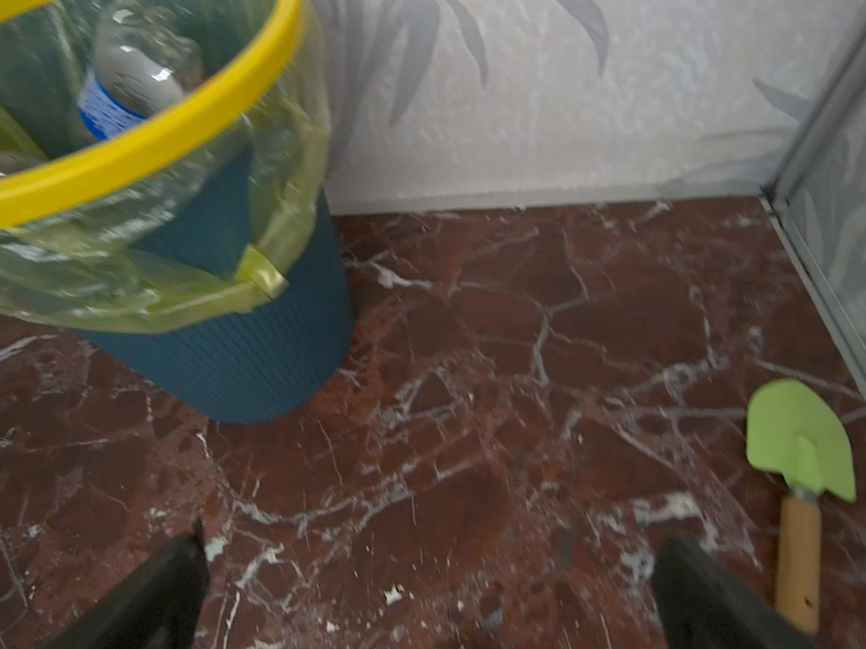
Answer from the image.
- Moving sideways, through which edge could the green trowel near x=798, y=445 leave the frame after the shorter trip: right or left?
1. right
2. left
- 1. right
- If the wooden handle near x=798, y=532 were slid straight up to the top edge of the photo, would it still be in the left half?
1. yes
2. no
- 2. no
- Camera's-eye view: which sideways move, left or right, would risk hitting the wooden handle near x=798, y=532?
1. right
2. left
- 1. right
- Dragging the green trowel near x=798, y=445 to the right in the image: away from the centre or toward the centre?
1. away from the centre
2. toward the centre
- 1. away from the centre
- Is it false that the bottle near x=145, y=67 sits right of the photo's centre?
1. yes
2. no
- 1. yes
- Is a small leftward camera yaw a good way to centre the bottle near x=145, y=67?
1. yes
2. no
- 1. yes
